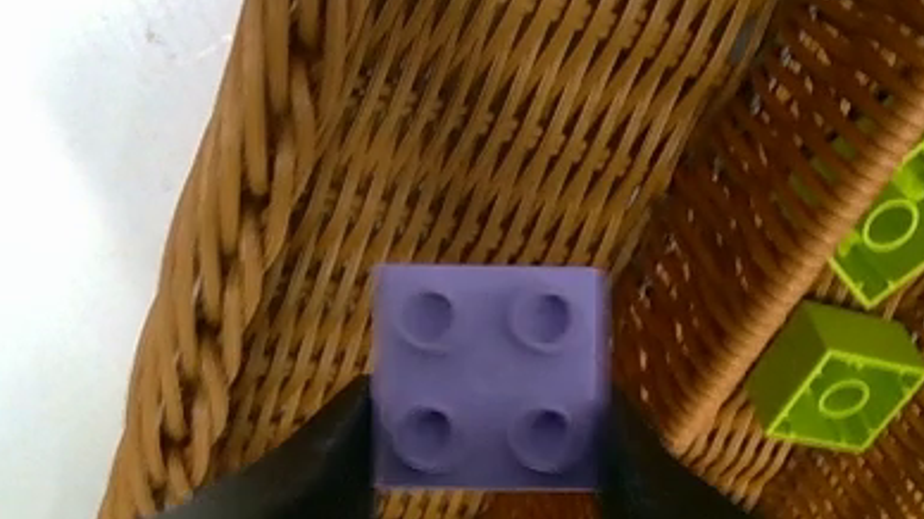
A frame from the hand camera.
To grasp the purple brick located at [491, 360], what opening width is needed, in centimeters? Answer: Just about 3.4 cm.
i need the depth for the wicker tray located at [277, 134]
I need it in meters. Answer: 0.142 m.
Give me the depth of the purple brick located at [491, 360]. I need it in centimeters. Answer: Depth: 13.5 cm.
